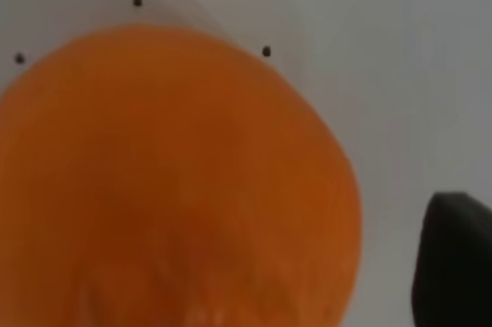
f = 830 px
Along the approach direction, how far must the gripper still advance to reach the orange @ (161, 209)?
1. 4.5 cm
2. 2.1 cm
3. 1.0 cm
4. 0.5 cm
2.
